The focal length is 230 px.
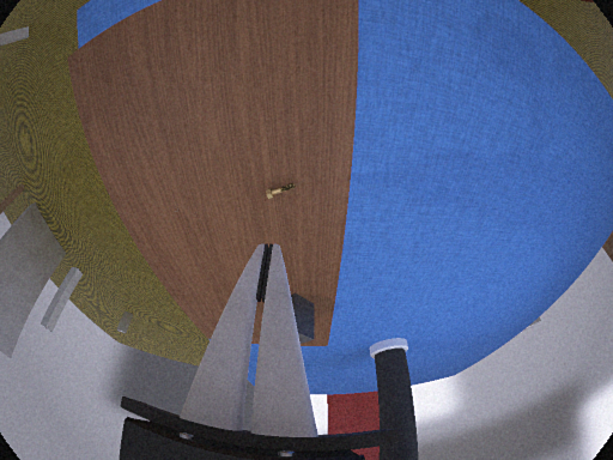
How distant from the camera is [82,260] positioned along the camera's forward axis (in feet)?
5.29

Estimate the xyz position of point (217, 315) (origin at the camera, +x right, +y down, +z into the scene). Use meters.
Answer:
(-0.159, 0.152, 0.366)

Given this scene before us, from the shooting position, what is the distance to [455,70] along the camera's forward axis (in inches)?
4.75

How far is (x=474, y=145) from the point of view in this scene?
0.16 metres

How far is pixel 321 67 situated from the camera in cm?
13.2

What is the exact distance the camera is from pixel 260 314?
1.157 ft

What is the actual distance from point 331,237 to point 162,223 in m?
0.19

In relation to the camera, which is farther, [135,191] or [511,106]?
[135,191]

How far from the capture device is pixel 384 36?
4.44 inches

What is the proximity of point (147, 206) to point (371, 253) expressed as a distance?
0.26 meters

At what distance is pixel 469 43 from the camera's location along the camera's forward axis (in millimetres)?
103

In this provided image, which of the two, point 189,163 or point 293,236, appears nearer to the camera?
point 189,163

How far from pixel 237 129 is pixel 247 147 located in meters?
0.02

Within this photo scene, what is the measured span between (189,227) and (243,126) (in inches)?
5.15

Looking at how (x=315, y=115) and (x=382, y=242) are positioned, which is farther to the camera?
(x=382, y=242)

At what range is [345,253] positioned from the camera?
0.25 m

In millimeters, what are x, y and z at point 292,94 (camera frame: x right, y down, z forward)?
(-10, -98, 145)

